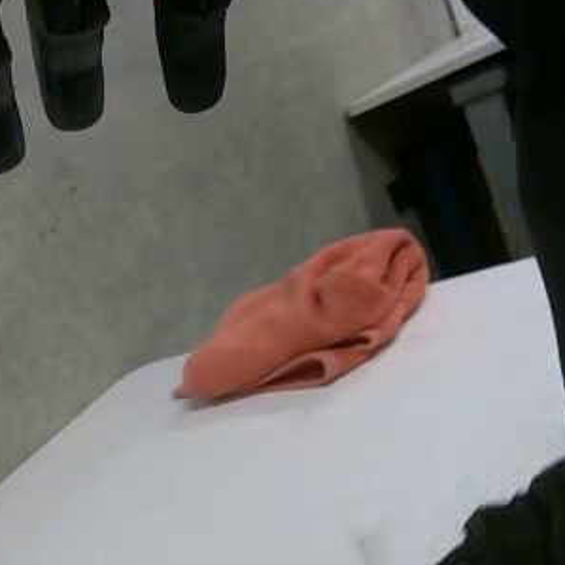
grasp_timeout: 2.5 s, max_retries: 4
Input: Whats the length of the orange cloth at pixel (308,318)
Use mm.
Output: 258
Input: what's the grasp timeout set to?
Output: 2.5 s
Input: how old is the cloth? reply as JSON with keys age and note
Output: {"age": null, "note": "can't tell the cloth's age from a photo"}
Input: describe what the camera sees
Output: A crumpled orange cloth sits near the edge of a white tabletop above a grey floor, with dark gripper fingers at the top left.
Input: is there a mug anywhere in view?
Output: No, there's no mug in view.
